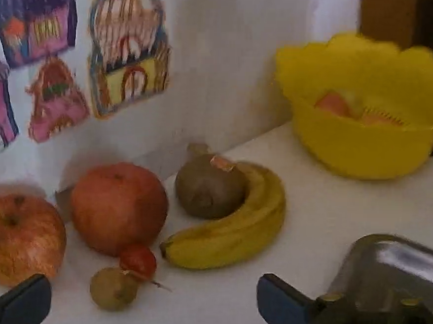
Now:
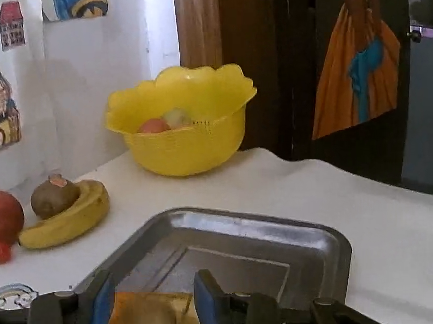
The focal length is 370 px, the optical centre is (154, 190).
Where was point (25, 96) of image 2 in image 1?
[180, 28]
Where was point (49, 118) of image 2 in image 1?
[205, 65]
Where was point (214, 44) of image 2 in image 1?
[405, 16]
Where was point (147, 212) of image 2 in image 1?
[336, 231]
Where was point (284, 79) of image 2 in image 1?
out of view
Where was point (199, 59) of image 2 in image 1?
[384, 32]
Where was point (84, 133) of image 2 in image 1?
[239, 93]
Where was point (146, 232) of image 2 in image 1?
[353, 269]
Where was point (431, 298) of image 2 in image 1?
out of view
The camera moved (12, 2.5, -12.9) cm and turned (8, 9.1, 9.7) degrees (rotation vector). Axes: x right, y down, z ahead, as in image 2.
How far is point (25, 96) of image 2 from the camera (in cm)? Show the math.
In image 1: (180, 28)
Lens distortion: too large to triangulate
Estimated depth ≈ 44.7 cm
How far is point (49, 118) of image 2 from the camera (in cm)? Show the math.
In image 1: (205, 65)
Lens distortion: too large to triangulate
Estimated depth ≈ 48.6 cm
